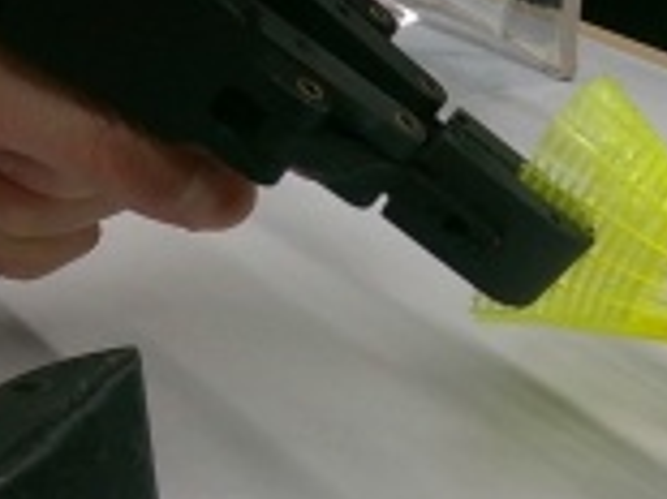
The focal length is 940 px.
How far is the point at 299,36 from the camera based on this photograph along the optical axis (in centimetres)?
18.4

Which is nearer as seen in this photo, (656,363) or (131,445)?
(131,445)

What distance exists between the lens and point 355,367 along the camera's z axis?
0.254 m

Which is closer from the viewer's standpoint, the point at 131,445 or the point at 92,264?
the point at 131,445

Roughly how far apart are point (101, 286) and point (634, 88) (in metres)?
0.324

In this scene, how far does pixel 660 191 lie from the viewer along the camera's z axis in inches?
7.91

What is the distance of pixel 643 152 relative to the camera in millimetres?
203

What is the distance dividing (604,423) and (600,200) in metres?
0.068

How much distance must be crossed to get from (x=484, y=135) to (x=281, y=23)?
4.8 cm

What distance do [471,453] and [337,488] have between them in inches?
1.35

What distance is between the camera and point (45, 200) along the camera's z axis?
21.9 centimetres

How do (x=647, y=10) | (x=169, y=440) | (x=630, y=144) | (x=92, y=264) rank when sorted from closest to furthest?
1. (x=630, y=144)
2. (x=169, y=440)
3. (x=92, y=264)
4. (x=647, y=10)

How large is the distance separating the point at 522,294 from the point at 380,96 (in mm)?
52

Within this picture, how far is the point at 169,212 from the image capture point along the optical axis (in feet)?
0.641

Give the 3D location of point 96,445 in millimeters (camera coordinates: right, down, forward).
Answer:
(-19, 16, 79)

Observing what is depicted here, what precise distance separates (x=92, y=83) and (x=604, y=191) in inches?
4.10

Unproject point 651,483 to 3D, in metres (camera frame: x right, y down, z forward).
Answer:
(0.077, 0.057, 0.215)

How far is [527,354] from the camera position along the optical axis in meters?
0.263

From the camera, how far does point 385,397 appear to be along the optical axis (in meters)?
0.242

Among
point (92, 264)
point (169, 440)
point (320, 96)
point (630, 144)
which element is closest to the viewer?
point (320, 96)

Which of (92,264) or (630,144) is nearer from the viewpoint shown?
(630,144)

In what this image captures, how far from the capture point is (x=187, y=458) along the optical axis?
220 mm

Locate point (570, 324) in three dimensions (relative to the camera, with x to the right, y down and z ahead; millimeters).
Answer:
(57, 18, 219)
